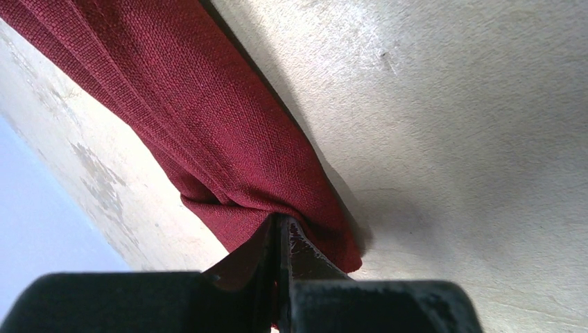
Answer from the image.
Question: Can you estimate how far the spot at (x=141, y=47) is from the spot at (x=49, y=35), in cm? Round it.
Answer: 5 cm

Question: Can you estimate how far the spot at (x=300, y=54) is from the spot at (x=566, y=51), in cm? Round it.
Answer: 8 cm

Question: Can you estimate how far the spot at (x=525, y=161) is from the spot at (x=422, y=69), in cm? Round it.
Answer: 4 cm

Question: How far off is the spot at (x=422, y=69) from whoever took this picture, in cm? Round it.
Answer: 9 cm

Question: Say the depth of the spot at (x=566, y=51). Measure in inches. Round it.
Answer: 3 in

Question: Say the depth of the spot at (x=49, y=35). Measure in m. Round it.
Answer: 0.13 m

